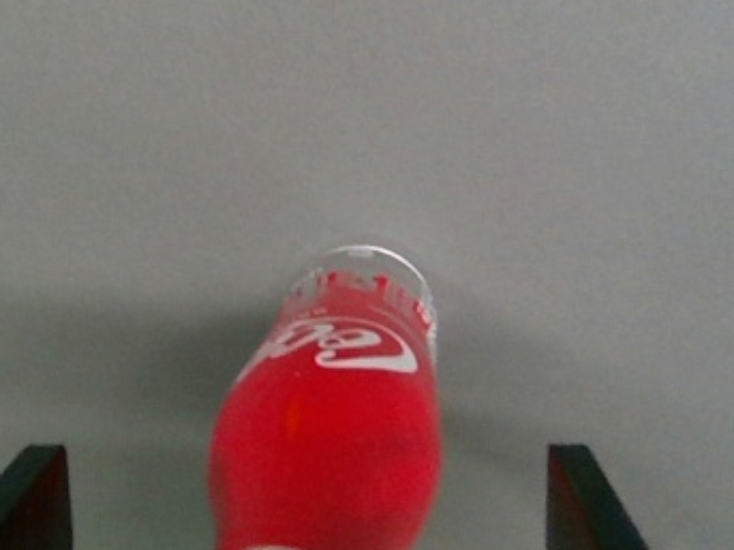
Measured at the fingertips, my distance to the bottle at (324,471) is 16 millimetres.
